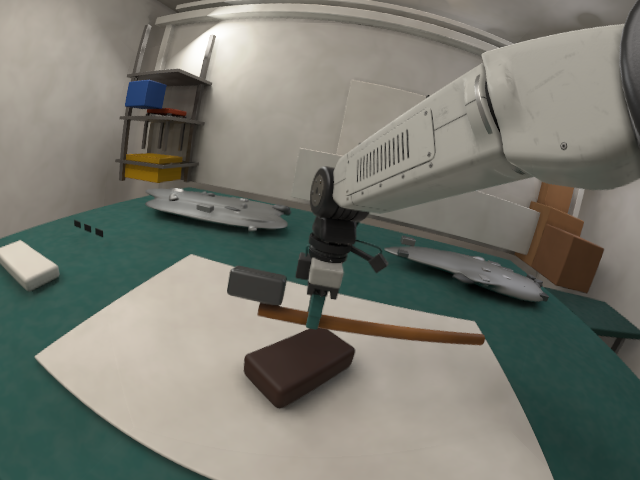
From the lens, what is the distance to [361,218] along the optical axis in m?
0.413

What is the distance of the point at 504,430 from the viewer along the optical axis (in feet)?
1.332

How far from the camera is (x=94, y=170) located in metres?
2.075

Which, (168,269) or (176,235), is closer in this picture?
(168,269)

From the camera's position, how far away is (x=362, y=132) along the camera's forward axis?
2.133 m

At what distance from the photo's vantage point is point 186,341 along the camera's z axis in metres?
0.548

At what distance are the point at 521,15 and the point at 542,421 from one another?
264.5 centimetres

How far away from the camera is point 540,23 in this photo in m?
1.224

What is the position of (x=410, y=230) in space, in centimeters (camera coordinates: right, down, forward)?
(98.2, -10.3, 288.6)

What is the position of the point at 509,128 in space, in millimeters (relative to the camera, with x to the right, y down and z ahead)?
(110, -65, 125)

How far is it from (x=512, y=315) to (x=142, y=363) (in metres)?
1.331

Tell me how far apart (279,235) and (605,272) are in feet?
9.632

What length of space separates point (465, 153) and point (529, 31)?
9.081ft

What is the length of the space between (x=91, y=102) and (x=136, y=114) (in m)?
0.686

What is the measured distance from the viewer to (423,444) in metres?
0.389

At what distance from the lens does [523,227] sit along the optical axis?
1.932m

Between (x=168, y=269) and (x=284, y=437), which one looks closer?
(x=284, y=437)

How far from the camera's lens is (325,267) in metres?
0.402

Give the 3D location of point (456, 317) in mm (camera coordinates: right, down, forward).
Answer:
(507, 288, 913)

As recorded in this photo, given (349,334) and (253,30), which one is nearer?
(349,334)

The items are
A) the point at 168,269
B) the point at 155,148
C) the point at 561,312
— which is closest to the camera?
the point at 168,269

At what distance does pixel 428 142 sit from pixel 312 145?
217.7 centimetres

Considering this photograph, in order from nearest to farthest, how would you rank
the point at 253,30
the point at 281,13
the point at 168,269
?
the point at 168,269 → the point at 281,13 → the point at 253,30
